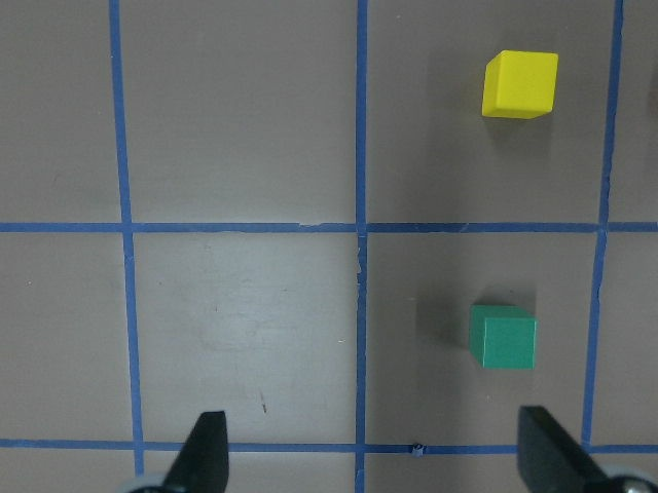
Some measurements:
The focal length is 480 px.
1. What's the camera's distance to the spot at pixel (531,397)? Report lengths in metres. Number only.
0.504
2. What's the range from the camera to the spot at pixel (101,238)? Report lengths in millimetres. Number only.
493
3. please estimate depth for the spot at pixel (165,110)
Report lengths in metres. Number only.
0.474
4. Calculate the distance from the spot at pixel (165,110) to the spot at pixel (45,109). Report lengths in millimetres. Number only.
121
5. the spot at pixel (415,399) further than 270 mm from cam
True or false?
True
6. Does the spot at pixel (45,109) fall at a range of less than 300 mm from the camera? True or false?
False
